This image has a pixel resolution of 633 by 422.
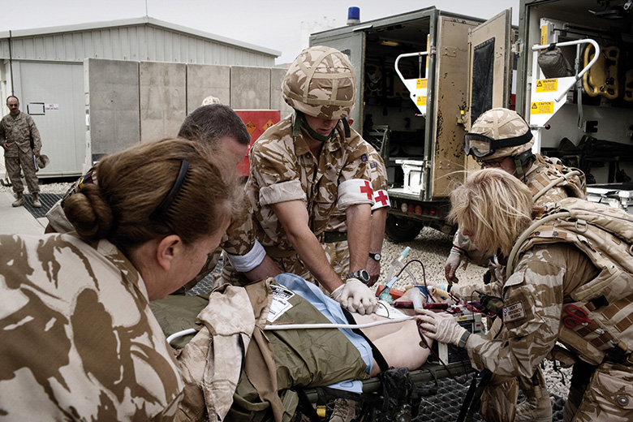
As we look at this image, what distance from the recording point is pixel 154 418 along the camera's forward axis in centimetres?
113

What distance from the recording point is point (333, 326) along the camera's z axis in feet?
6.90

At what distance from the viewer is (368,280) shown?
2.51 m

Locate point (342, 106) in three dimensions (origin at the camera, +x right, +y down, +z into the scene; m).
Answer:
(0.11, -0.46, 2.47)

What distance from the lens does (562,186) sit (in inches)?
124

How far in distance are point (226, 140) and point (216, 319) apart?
3.48 ft

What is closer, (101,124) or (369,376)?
(369,376)

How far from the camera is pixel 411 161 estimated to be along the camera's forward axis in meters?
6.32

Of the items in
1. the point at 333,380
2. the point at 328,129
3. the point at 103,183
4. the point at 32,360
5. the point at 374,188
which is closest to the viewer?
the point at 32,360

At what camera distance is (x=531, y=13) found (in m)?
4.95

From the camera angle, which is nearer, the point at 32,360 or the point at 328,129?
the point at 32,360

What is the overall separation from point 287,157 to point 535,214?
1.10 meters

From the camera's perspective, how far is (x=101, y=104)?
424 inches

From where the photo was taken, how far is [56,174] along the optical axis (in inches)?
514

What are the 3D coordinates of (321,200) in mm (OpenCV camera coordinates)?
(27, -52, 2852)

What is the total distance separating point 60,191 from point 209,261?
10.7m

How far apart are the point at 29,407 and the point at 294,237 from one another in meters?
1.55

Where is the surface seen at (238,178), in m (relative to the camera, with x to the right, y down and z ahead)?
(-0.21, -0.08, 1.48)

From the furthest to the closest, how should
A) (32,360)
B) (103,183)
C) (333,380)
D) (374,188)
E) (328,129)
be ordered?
(374,188) > (328,129) > (333,380) > (103,183) > (32,360)

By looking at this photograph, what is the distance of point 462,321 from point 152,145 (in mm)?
1710

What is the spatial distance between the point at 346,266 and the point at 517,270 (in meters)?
1.23

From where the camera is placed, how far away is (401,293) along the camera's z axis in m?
2.95

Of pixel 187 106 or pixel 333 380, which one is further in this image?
pixel 187 106
